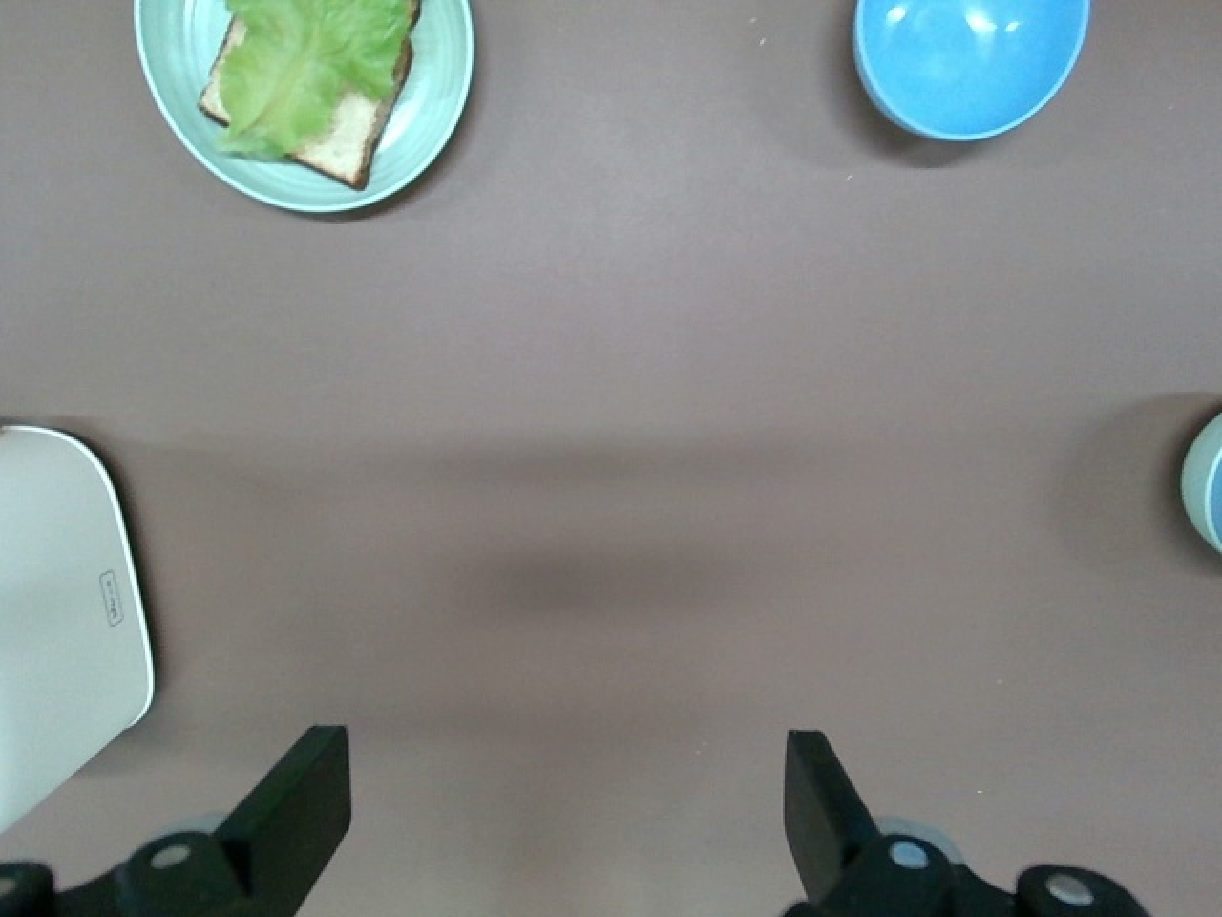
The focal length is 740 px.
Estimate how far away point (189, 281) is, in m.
0.489
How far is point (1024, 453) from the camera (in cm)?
52.9
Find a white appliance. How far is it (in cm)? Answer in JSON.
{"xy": [73, 635], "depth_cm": 45.9}
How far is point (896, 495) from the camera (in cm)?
53.4
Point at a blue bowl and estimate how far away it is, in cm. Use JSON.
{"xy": [951, 67], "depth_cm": 46.3}
